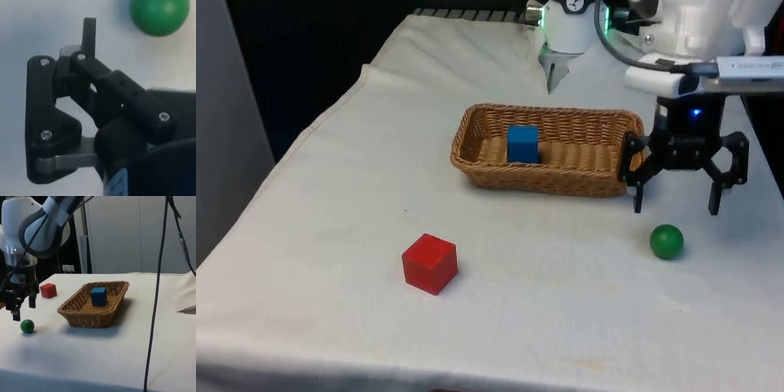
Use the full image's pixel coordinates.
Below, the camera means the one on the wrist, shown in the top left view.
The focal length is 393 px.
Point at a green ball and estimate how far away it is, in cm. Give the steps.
Position in the image: (159, 3)
Edges: (130, 5), (189, 5)
Size in pixels = 189 - 130 = 59 px
Real size ≈ 4.2 cm
Depth = focal length · real size / size in pixels = 393 · 4.2 / 59 = 28.0 cm
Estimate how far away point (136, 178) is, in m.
0.116
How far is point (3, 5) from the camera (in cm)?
30.5
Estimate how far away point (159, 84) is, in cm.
34.5
